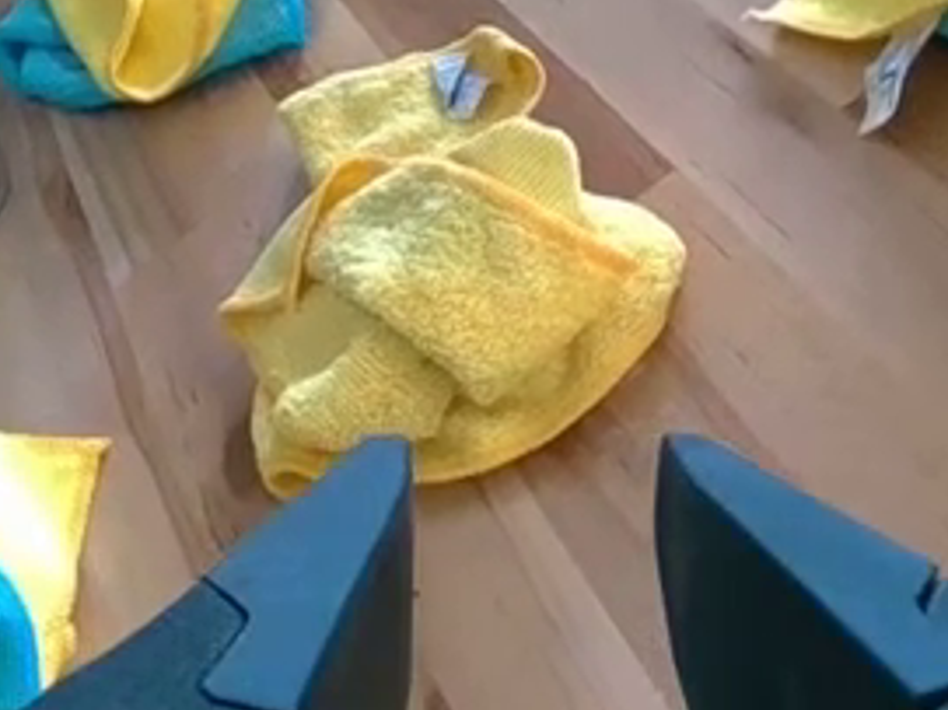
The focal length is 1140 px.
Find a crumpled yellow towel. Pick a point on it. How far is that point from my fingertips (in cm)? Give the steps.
Where the fingertips would meet: at (553, 482), depth ≈ 10.9 cm
Crumpled yellow towel: at (453, 295), depth ≈ 28.9 cm
Ahead = object depth - fingertip depth = 28.9 - 10.9 = 18.0 cm
Right of the fingertips ≈ -0.8 cm
Down from the fingertips ≈ -1.7 cm
Total distance = sqrt(ahead^2 + right^2 + down^2) = sqrt(18.0^2 + (-0.8)^2 + (-1.7)^2) = 18.1 cm
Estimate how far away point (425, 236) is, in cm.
30.1
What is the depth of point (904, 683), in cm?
6.1
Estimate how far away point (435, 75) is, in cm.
36.1
